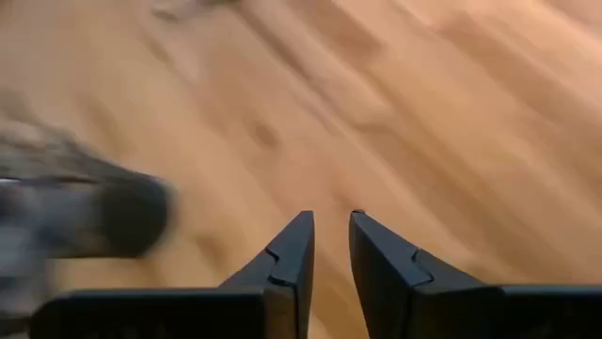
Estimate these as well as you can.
Input: Give me the range from the camera to the spot at x=487, y=114. Use centimeters.
Output: 27.2 centimetres
Input: The spot at x=449, y=63 is how far from the camera in centimeters?
Output: 29.3 centimetres
Input: Please report the distance between the lens and the spot at x=116, y=139. Use centimeters.
Output: 34.0 centimetres
Input: Range to the spot at x=309, y=250 in centimeters?
Output: 8.0 centimetres
Input: camera to the spot at x=181, y=187 distance pls
Use centimeters.
Output: 30.8 centimetres
Input: Is the spot at x=206, y=89 more in the foreground than the spot at x=583, y=160?
Output: Nope
